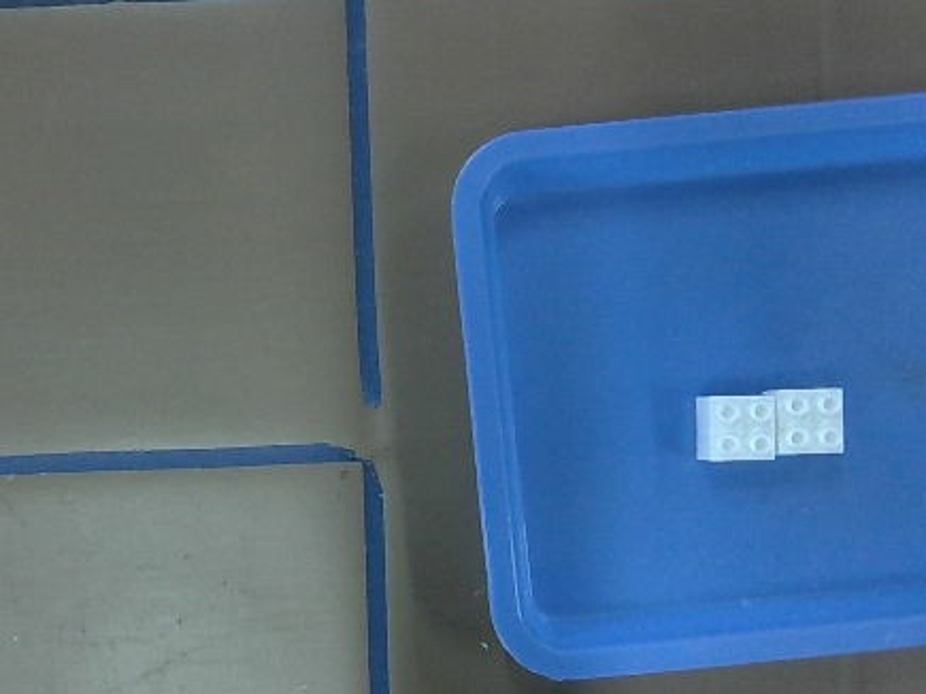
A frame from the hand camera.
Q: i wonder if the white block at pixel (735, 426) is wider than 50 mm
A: No
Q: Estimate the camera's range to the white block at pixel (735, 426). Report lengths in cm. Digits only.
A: 48.6
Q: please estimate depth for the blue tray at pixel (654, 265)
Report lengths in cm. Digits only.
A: 50.6
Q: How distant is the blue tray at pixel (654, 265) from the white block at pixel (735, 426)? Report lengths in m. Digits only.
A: 0.092
